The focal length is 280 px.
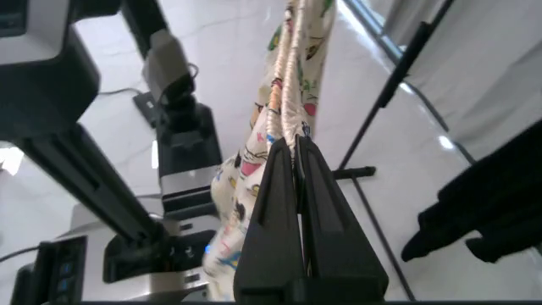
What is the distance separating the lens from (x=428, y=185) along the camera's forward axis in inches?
52.71

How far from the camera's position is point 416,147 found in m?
1.486

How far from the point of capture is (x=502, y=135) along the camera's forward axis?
4.366ft

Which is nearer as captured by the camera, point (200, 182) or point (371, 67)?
point (200, 182)

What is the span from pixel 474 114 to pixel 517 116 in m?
0.175

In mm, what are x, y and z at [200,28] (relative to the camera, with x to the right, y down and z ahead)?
(-477, -848, 1858)

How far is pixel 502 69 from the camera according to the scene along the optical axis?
127.2cm

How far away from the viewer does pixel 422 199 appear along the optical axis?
128.7cm

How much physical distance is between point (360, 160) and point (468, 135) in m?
0.633

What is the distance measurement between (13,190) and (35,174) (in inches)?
3.54

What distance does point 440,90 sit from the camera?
64.11 inches

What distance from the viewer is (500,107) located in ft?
4.315

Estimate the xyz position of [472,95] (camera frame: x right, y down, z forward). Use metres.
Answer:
(1.067, -0.302, 1.425)

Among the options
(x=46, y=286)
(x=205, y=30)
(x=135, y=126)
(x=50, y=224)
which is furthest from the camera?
(x=205, y=30)

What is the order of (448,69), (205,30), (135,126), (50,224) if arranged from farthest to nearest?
(205,30), (448,69), (135,126), (50,224)

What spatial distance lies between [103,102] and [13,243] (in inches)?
27.04

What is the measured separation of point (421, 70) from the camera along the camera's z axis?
1.713 m

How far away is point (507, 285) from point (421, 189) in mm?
482

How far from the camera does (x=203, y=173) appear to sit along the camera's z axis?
617 mm

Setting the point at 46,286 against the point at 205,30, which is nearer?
the point at 46,286

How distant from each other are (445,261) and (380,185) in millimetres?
397

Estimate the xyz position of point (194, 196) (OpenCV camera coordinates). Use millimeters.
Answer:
(-163, 94, 590)

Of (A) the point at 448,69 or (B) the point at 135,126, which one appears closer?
(B) the point at 135,126
